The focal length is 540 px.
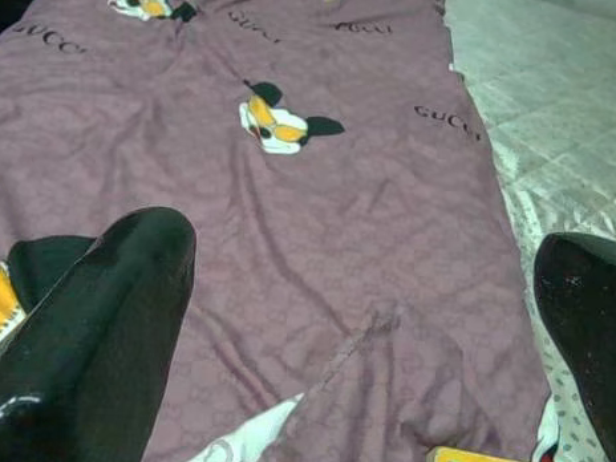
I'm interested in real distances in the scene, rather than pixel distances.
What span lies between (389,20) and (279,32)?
215 mm

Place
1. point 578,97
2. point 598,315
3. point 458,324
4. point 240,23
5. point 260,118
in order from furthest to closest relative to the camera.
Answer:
point 578,97, point 240,23, point 260,118, point 458,324, point 598,315

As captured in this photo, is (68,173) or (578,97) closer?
(68,173)

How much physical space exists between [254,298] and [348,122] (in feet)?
0.991

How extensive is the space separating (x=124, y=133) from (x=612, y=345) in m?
0.549

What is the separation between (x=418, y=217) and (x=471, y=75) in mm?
441

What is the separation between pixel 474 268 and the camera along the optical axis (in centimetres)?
51.3

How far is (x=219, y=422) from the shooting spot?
36.8 cm

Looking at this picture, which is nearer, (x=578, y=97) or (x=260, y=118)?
(x=260, y=118)

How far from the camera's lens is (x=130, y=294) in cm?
7.2

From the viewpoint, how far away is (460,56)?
36.52 inches

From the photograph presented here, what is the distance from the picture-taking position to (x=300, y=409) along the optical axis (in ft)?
1.097

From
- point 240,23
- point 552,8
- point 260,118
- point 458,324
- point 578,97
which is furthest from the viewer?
point 552,8

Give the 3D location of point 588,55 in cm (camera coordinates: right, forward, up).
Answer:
(58.2, 107.7, 36.5)

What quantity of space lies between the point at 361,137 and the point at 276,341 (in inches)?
12.27

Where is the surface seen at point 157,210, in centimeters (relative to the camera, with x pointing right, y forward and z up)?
(-2.7, 9.7, 0.4)

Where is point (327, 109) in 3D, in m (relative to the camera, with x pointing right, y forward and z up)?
(0.025, 0.674, 0.153)

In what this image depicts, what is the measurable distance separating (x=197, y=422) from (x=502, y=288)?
0.295 meters

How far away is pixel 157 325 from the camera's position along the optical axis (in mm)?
84

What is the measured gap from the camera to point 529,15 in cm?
117.2

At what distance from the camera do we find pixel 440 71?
0.800 m

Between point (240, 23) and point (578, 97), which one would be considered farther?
point (578, 97)

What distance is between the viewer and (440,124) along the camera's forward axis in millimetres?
700
